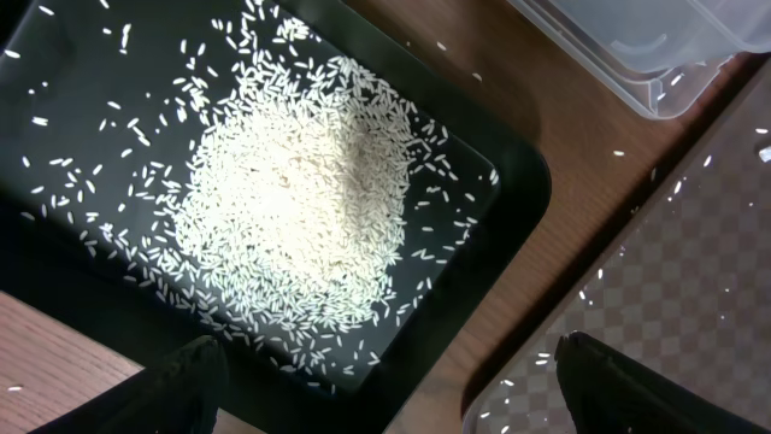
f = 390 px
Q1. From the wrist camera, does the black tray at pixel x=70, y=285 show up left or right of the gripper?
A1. left

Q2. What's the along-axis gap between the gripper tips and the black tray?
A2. 0.088 m

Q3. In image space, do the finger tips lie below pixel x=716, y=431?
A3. no

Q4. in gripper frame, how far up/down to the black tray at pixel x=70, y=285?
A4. 0.043 m down

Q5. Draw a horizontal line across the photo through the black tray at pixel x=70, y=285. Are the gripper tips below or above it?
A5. below

